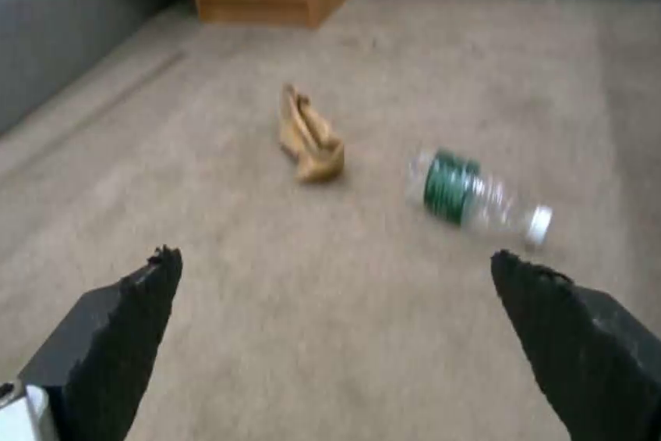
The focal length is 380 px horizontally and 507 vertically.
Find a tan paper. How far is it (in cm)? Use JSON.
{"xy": [309, 137], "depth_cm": 59.2}
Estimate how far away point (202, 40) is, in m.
1.07
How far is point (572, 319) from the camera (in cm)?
8.8
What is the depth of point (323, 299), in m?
0.45
